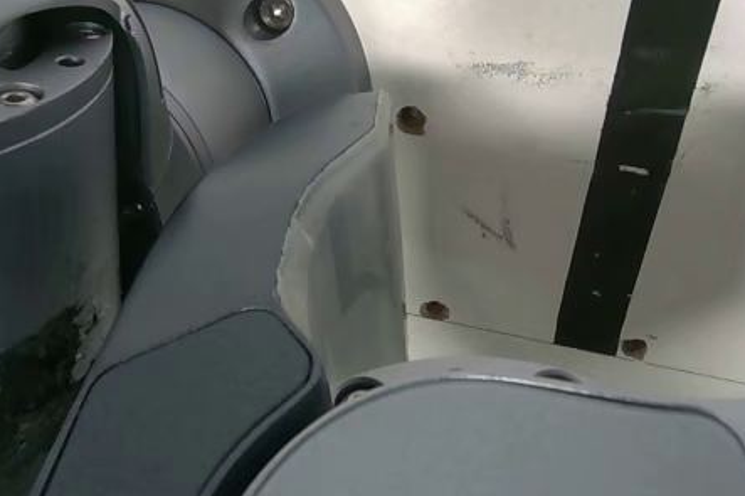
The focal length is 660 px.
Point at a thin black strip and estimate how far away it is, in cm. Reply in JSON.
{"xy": [656, 93], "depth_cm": 16.8}
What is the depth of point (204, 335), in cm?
7.2
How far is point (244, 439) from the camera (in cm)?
6.2
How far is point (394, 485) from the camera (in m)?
0.053
